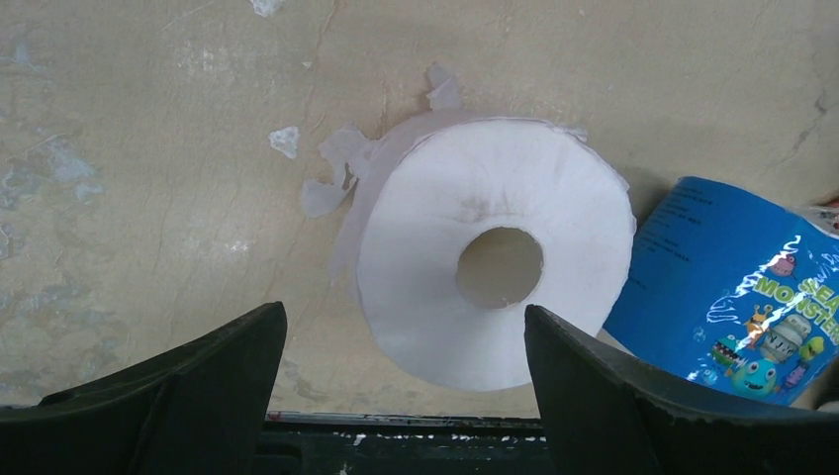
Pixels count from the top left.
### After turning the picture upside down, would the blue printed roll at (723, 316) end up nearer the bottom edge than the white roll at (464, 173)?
no

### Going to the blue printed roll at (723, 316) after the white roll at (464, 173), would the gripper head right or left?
right

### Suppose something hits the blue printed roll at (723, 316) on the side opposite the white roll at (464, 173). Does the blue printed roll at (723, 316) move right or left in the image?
left

